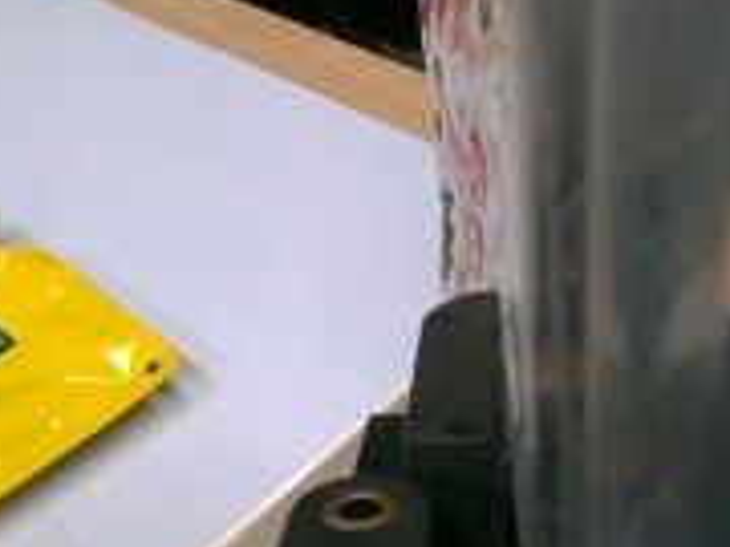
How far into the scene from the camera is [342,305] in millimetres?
354

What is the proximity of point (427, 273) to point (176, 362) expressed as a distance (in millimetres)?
105

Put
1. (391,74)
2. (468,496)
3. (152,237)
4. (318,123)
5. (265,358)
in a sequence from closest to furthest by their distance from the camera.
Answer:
(468,496) < (265,358) < (152,237) < (318,123) < (391,74)

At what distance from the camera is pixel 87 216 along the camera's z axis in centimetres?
41.6

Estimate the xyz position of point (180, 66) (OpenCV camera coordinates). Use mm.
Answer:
(-99, -114, 513)

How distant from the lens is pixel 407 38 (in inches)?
68.01

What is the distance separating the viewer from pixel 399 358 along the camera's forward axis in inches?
12.98

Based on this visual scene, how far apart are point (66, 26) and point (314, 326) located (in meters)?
0.317

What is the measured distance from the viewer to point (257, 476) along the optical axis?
0.971ft

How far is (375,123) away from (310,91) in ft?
0.160

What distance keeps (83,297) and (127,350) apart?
4.0 cm

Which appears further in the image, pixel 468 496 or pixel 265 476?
pixel 265 476

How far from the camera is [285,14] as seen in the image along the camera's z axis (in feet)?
5.498

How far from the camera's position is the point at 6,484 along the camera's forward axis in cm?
29.3

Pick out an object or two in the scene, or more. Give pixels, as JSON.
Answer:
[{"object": "clear snack bag", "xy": [699, 200]}]

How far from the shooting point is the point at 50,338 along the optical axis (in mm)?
340

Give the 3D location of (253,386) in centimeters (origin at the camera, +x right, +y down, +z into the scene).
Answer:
(-3.9, 4.1, 32.6)

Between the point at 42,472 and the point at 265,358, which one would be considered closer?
the point at 42,472
